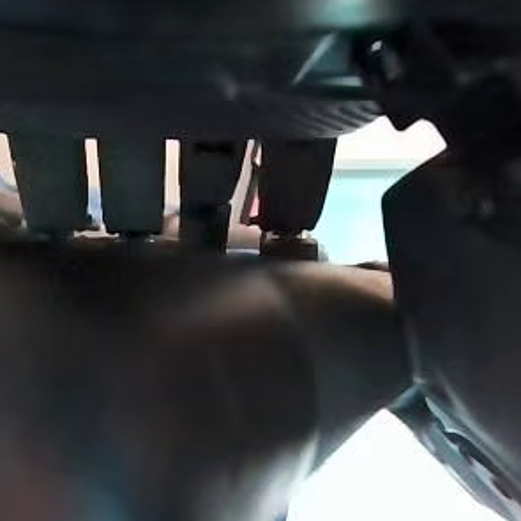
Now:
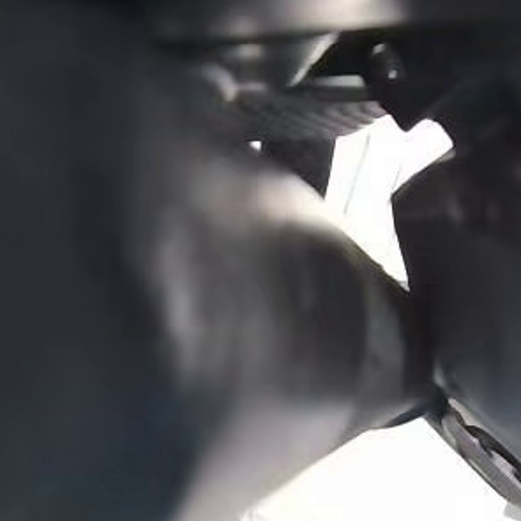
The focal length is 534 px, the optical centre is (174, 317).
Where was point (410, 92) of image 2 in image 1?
on the gripper
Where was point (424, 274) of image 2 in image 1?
on the gripper
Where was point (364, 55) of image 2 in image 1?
on the gripper
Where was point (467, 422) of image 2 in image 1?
on the gripper
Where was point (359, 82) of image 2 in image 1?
on the gripper
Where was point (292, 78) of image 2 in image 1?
on the gripper
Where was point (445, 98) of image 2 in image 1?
on the gripper
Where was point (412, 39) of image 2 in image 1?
on the gripper
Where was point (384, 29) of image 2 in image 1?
on the gripper
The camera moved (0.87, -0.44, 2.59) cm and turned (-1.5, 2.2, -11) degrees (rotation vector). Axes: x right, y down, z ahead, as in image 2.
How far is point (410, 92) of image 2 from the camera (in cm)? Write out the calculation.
Same point in image 1: it moves with the camera, so can't triangulate
Depth by eye ≈ 6.6 cm
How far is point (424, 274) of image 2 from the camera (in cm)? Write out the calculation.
Same point in image 1: it moves with the camera, so can't triangulate
Depth by eye ≈ 7.9 cm
